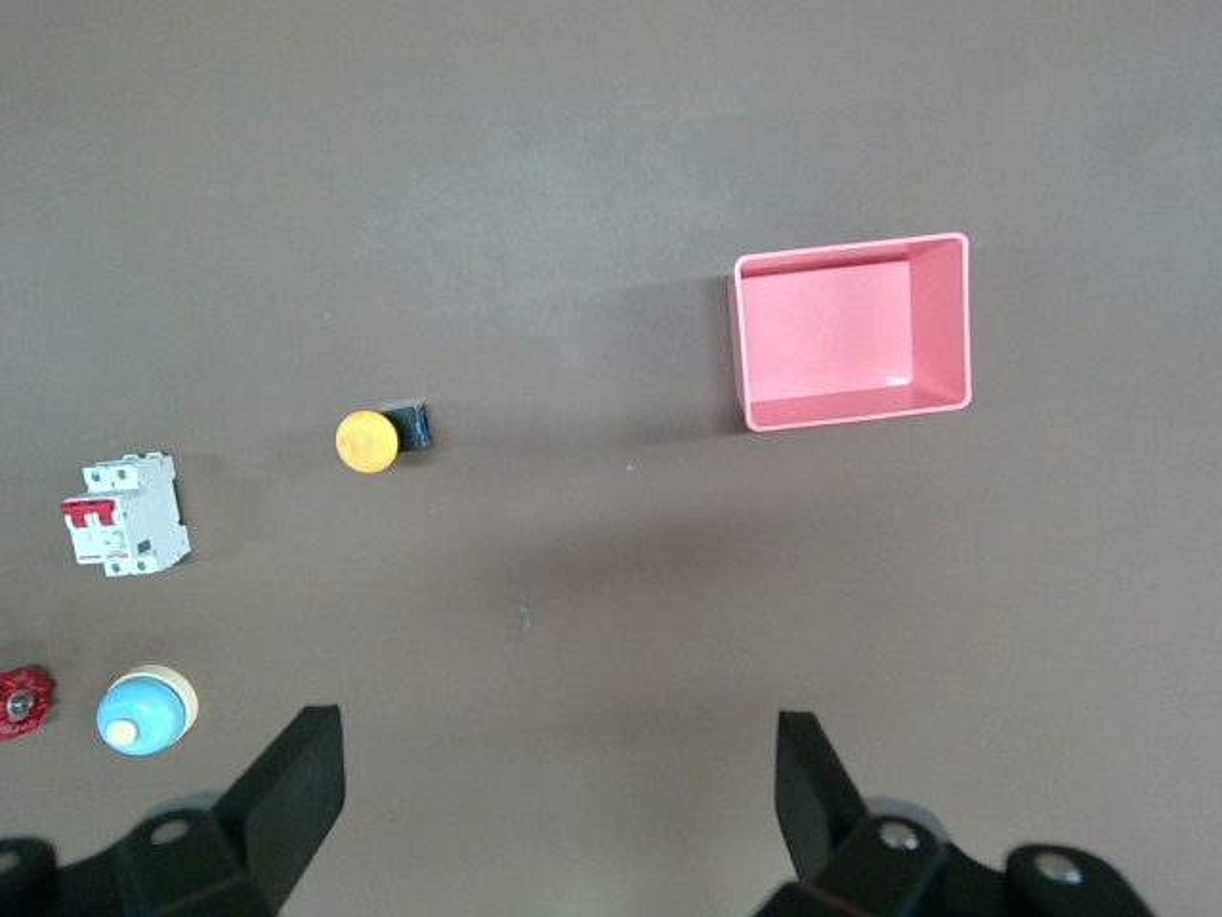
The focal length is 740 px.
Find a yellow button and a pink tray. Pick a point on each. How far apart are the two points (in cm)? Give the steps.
Yellow button: pixel (367, 438), depth ≈ 45.0 cm
Pink tray: pixel (850, 333), depth ≈ 52.4 cm
Offset across the image ≈ 32.7 cm
Depth offset = 52.4 - 45.0 = 7.4 cm
Straight-line distance = √(offset across the image² + depth offset²) = √(32.7² + 7.4²) = 33.5 cm
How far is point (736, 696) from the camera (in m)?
0.580
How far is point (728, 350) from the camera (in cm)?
52.8
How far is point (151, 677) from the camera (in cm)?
54.7
